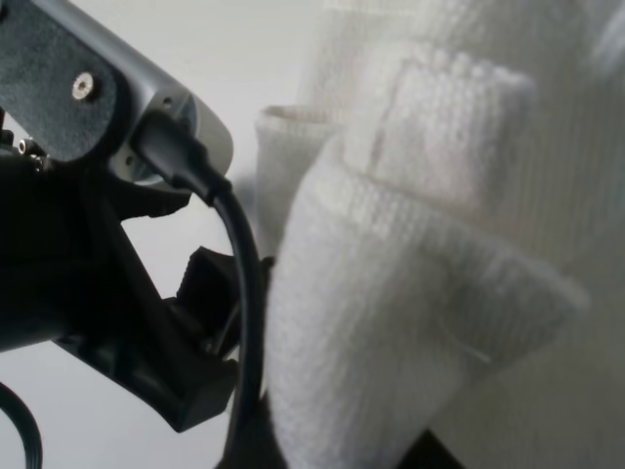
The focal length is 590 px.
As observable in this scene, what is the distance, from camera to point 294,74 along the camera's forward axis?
0.275 metres

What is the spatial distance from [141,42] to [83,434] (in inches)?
9.85

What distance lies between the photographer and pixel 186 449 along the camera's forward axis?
32.0cm

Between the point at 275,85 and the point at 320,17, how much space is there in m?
0.040

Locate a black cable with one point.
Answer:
(250, 283)

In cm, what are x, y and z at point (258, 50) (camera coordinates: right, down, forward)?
(-2.6, -9.3, 29.4)

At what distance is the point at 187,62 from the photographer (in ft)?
1.077

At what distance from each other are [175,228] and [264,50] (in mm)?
109

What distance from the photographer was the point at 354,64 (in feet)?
0.798

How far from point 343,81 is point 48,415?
0.319m

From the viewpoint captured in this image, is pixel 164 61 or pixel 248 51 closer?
pixel 248 51

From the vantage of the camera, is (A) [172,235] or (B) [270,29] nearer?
(B) [270,29]

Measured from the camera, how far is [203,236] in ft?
1.033

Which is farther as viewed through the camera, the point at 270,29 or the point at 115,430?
the point at 115,430

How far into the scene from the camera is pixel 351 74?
24.4 centimetres

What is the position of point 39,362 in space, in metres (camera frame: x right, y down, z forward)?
(-0.192, 0.088, 0.422)

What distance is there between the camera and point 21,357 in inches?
17.25

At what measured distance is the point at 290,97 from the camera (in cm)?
27.5
